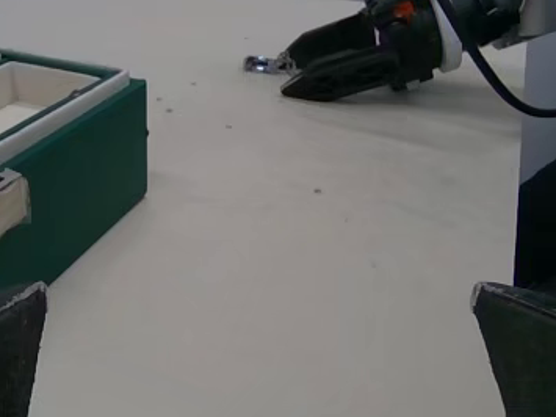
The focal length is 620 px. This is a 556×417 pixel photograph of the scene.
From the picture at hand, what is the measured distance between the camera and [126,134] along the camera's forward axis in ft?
0.884

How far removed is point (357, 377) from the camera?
210 millimetres

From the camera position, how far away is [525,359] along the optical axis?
0.088m

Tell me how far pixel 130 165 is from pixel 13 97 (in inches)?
2.68

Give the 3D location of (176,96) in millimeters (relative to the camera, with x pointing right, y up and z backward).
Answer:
(-71, 77, -426)

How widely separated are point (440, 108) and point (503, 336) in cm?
36.8

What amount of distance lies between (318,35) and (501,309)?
0.386 m

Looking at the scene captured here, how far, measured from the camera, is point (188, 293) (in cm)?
23.9

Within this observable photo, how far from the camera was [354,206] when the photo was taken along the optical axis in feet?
1.032

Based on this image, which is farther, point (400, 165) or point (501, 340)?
point (400, 165)

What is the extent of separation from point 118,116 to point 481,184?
20.0 centimetres

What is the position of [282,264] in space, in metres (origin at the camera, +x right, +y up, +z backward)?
(0.002, -0.024, -0.264)

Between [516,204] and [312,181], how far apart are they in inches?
4.12

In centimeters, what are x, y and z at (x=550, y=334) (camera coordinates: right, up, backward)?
(3.5, -1.6, -8.3)

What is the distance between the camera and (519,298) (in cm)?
9.0

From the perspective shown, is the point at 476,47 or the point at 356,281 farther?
the point at 476,47

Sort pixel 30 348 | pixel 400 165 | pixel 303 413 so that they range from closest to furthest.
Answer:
pixel 30 348 → pixel 303 413 → pixel 400 165

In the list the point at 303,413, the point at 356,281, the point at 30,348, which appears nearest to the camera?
the point at 30,348

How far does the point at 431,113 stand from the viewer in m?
0.432

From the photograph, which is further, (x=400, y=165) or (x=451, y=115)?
(x=451, y=115)

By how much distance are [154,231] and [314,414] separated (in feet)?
0.394

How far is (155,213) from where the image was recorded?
0.290 metres

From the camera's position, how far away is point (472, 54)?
42.5 cm
